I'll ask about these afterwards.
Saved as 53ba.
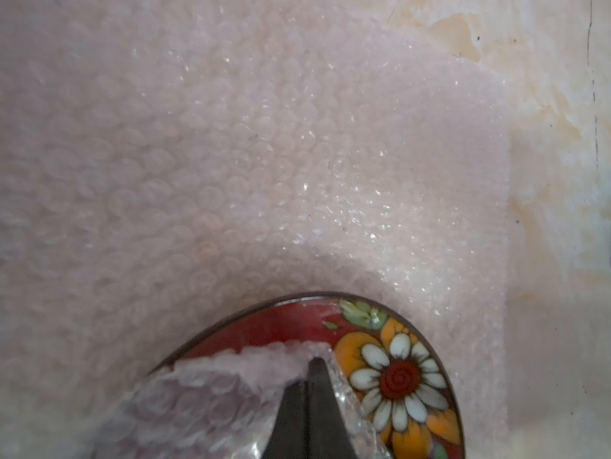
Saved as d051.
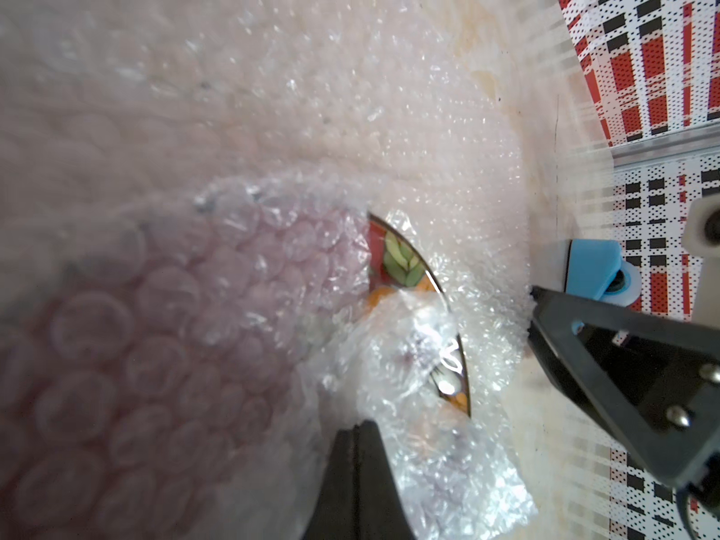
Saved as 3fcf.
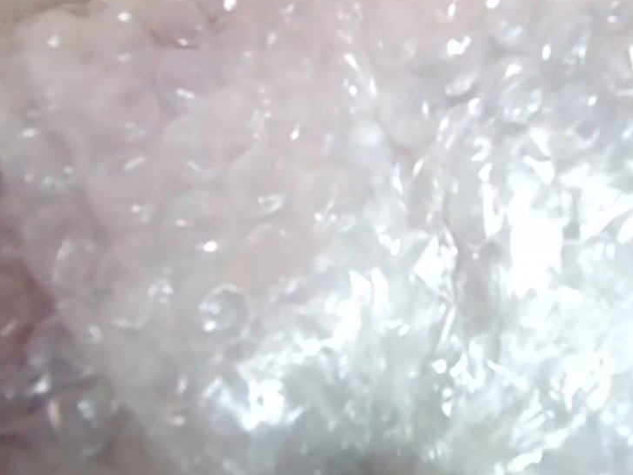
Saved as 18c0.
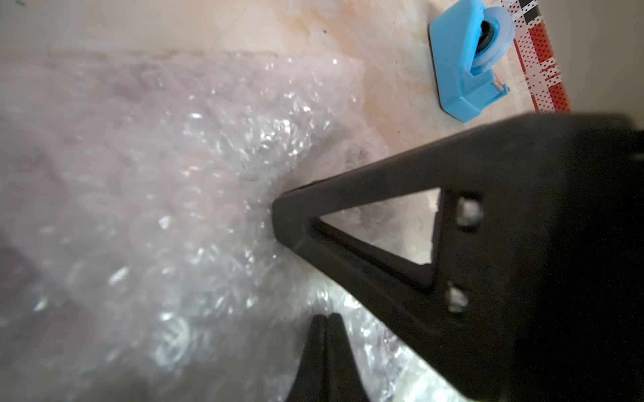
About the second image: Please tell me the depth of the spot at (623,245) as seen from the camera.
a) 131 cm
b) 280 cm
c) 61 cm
c
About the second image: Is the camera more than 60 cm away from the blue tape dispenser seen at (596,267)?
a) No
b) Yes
a
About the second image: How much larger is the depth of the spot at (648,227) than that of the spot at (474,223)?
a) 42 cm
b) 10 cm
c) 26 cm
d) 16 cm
a
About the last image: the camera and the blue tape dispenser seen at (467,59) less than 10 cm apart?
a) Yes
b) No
b
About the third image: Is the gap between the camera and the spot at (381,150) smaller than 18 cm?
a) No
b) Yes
b
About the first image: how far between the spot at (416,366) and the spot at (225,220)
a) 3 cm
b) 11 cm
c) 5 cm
b
